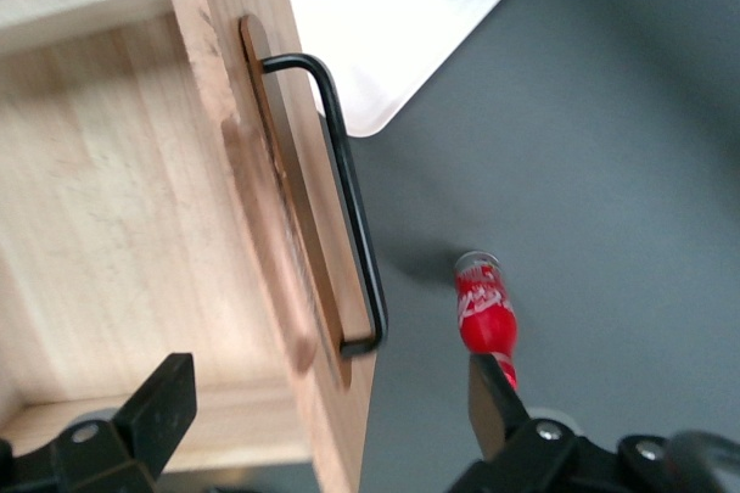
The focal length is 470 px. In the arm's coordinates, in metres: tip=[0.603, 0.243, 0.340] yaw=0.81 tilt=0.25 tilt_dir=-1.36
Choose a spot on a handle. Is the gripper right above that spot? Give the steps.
Handle: pixel (358, 214)
Spot straight below the gripper: (361, 252)
Offset right in the picture ≈ -0.002 m
Offset up in the picture ≈ 0.019 m
Picture right, in the arm's axes = (cos(yaw), sin(yaw)) = (cos(0.81), sin(0.81)) = (0.689, 0.724)
Picture up, in the arm's axes = (-sin(yaw), cos(yaw)) = (-0.724, 0.689)
Move = offset right × picture right + offset up × picture up = -0.002 × (0.689, 0.724) + 0.019 × (-0.724, 0.689) = (-0.015, 0.012) m
Target = tip + move = (0.603, 0.243) + (-0.015, 0.012) = (0.588, 0.255) m
Length of the move = √((-0.015)² + 0.012²) = 0.019 m
Lined up (within 0.02 m)? 0.019 < 0.02, so yes
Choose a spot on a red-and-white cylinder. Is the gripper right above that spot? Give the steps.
Red-and-white cylinder: pixel (483, 318)
Spot straight below the gripper: (361, 252)
Offset right in the picture ≈ 0.085 m
Offset up in the picture ≈ -0.133 m
Picture right, in the arm's axes = (cos(yaw), sin(yaw)) = (cos(0.81), sin(0.81)) = (0.689, 0.724)
Picture up, in the arm's axes = (-sin(yaw), cos(yaw)) = (-0.724, 0.689)
Move = offset right × picture right + offset up × picture up = 0.085 × (0.689, 0.724) + (-0.133) × (-0.724, 0.689) = (0.155, -0.030) m
Target = tip + move = (0.603, 0.243) + (0.155, -0.030) = (0.758, 0.213) m
Length of the move = √(0.155² + (-0.030)²) = 0.158 m
Lined up (within 0.02 m)? 0.158 ≥ 0.02, so no
